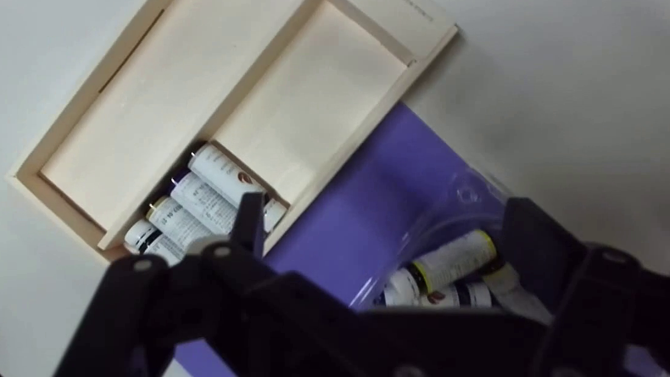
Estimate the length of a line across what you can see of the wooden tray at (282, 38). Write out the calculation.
Real size ≈ 18.2 cm
Opposite edges: (132, 18), (328, 182)
Size in the image = √((328 − 132)² + (182 − 18)²) = 256 px
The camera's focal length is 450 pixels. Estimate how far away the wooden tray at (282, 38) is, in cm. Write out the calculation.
Depth = focal length × real size ÷ size in the image = 450 × 18.2 ÷ 256 = 32.0 cm
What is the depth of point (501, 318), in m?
0.095
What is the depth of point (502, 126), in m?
0.325
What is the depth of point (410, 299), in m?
0.293
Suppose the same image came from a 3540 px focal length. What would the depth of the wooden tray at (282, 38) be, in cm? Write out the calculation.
Depth = focal length × real size ÷ size in the image = 3540 × 18.2 ÷ 256 = 251.7 cm
